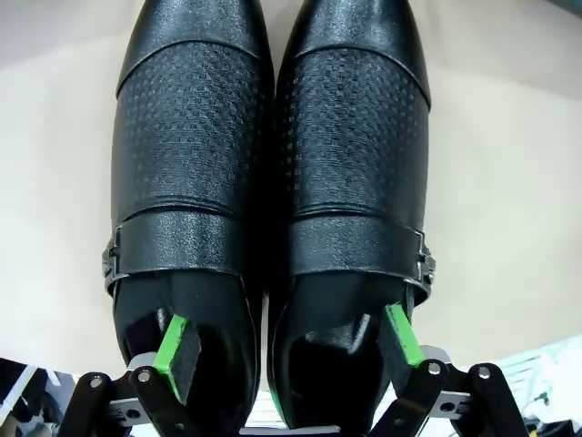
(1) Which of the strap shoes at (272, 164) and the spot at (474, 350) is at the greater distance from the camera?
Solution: spot at (474, 350)
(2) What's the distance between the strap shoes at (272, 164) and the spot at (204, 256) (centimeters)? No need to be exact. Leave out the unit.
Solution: 5
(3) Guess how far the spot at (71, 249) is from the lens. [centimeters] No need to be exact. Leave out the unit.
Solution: 20
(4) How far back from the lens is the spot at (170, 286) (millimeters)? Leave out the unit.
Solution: 115
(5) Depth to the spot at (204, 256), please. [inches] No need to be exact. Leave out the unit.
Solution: 5
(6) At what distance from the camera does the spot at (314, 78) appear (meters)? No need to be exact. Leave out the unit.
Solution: 0.13
